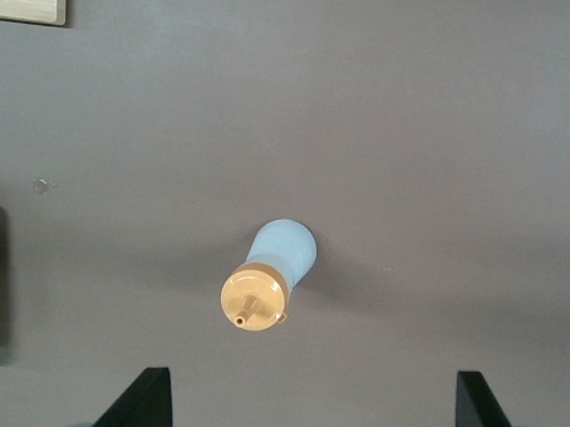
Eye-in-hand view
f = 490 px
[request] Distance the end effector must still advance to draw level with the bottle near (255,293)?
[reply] Roughly 22.5 cm.
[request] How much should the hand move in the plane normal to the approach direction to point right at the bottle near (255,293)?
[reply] You'd move 6.3 cm left and 3.8 cm down.
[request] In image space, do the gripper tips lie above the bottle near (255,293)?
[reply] No.
